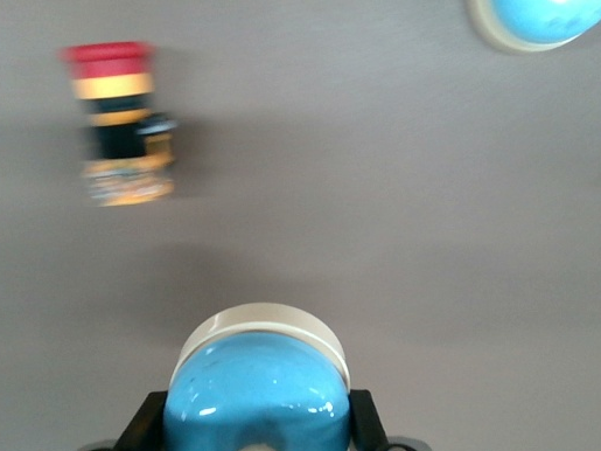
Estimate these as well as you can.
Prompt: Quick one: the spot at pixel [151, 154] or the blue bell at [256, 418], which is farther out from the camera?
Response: In this photo, of the blue bell at [256, 418] and the spot at pixel [151, 154], the more distant one is the spot at pixel [151, 154].

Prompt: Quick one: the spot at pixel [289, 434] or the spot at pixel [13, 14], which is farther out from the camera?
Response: In this photo, of the spot at pixel [13, 14] and the spot at pixel [289, 434], the more distant one is the spot at pixel [13, 14].

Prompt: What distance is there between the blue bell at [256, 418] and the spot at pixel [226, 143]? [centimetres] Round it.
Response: A straight line from the blue bell at [256, 418] to the spot at pixel [226, 143] would be 16 centimetres long.

